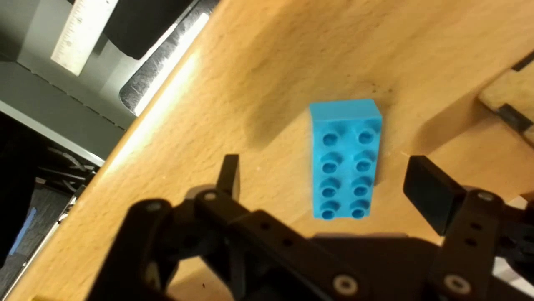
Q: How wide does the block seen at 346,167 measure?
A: Around 3.2 cm
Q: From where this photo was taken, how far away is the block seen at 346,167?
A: Around 15.3 cm
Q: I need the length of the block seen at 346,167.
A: Around 6.5 cm
